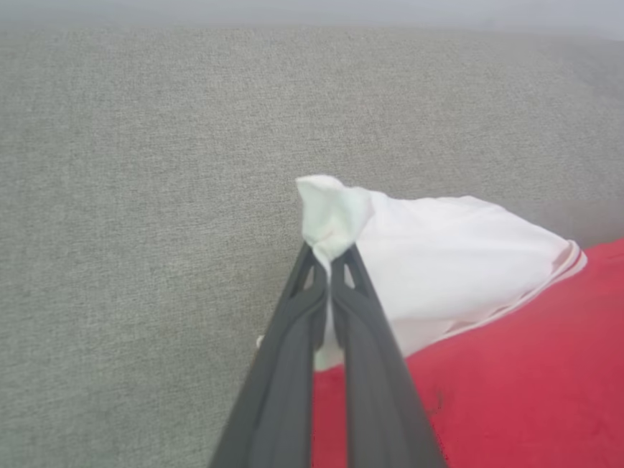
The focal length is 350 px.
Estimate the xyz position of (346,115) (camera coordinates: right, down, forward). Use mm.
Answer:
(27, -92, 268)

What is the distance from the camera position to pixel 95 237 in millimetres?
209

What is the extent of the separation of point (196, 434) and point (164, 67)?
249 mm

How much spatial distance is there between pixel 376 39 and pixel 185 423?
13.09 inches

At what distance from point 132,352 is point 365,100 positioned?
0.765 feet

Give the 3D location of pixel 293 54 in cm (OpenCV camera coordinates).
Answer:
(-1.6, -15.4, 29.5)

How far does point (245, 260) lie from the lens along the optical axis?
21.3cm

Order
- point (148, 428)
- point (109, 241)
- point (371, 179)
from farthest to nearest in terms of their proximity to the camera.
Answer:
1. point (371, 179)
2. point (109, 241)
3. point (148, 428)

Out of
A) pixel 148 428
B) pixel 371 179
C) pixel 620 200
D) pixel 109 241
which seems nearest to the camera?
pixel 148 428

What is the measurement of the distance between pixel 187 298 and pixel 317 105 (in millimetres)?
168

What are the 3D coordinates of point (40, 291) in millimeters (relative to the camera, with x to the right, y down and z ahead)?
(-142, 30, 194)

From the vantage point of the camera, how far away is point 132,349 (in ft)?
0.617

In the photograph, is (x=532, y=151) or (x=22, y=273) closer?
(x=22, y=273)

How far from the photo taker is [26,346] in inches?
7.22

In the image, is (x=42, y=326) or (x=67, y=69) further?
(x=67, y=69)

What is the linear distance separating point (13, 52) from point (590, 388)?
1.484 ft

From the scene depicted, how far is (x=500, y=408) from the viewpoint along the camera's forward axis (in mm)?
187

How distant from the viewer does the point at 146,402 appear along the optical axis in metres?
0.180

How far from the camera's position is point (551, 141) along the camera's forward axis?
28.9cm

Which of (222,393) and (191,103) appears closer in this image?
(222,393)

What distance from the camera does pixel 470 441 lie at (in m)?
0.181

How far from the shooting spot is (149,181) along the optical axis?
8.90 inches

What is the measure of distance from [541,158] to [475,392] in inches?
8.08
